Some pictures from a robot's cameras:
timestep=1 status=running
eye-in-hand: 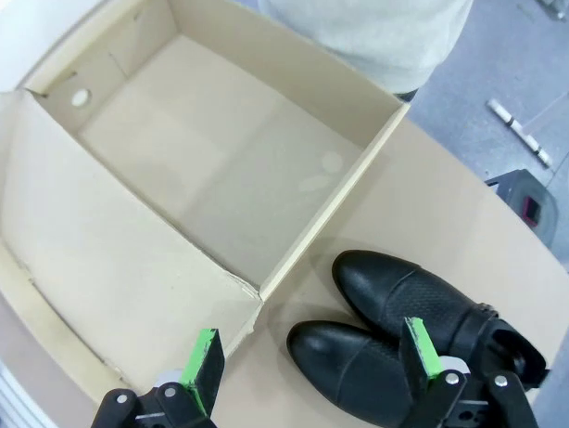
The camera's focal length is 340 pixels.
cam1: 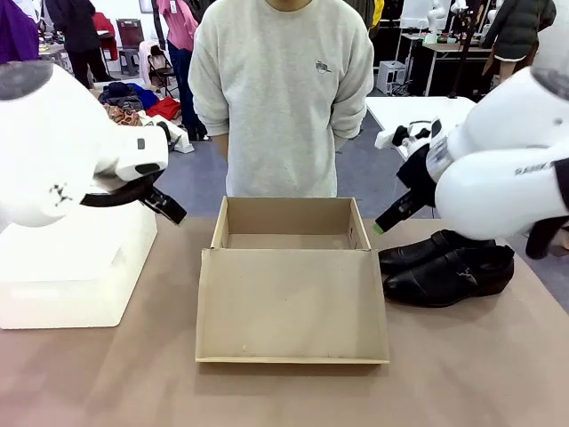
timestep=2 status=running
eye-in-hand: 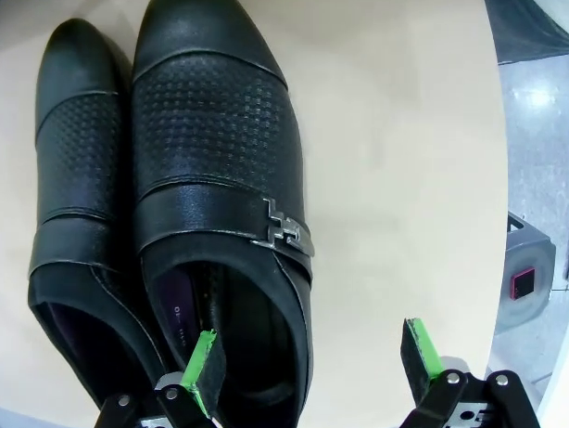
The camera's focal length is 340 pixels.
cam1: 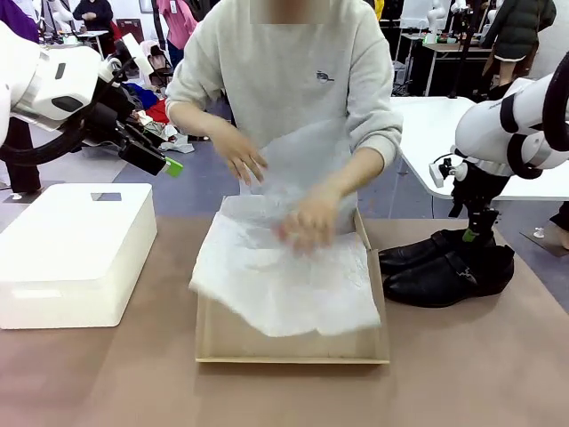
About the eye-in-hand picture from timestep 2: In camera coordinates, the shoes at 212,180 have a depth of 13.6 centimeters.
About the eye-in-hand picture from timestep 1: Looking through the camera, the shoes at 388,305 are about 30.7 centimeters away.
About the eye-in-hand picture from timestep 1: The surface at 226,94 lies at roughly 39.9 centimeters from the camera.
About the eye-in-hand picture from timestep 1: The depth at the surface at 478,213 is 38.6 centimeters.
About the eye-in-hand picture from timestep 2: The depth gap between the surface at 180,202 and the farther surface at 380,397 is 12.3 centimeters.
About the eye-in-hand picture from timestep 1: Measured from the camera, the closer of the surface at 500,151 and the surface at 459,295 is the surface at 459,295.
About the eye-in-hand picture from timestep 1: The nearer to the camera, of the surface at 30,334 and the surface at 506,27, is the surface at 30,334.
